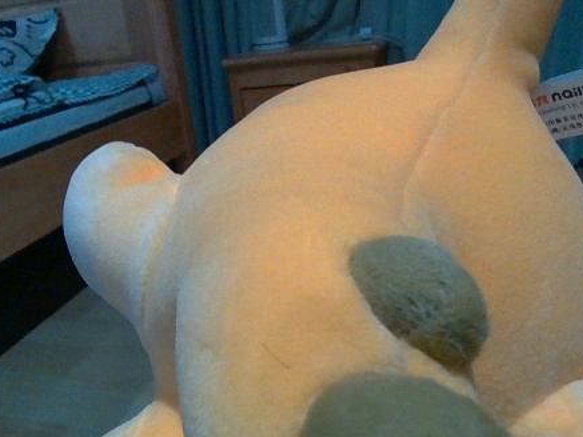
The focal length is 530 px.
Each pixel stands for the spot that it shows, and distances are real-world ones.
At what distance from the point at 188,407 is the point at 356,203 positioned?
0.042 m

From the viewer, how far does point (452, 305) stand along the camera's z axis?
0.069 m

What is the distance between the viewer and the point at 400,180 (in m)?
0.110

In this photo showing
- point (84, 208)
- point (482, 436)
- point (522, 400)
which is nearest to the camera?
point (482, 436)

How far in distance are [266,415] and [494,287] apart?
0.069 meters

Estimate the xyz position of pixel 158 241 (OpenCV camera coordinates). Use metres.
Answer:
(-0.030, 0.005, 0.117)

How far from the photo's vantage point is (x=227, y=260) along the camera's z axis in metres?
0.079

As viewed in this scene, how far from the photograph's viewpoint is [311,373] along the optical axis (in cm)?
6.3

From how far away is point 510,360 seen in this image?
11.0 cm

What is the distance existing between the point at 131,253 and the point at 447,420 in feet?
0.289

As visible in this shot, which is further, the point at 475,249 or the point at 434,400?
the point at 475,249

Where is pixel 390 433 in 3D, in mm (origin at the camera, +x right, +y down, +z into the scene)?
(11, 23, 56)

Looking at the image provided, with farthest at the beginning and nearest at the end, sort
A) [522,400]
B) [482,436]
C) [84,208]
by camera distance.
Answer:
1. [84,208]
2. [522,400]
3. [482,436]

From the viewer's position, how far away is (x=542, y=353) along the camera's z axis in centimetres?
11.4

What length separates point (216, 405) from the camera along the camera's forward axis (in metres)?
0.066

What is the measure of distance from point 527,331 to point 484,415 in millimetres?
61

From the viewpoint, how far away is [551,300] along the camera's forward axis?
0.388 feet

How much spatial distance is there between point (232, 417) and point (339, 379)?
0.014 metres

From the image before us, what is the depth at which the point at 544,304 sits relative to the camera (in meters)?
0.118

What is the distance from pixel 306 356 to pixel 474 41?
5.08 inches

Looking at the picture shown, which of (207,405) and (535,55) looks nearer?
(207,405)

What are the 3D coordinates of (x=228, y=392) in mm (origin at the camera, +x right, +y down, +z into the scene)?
(-8, 22, 66)
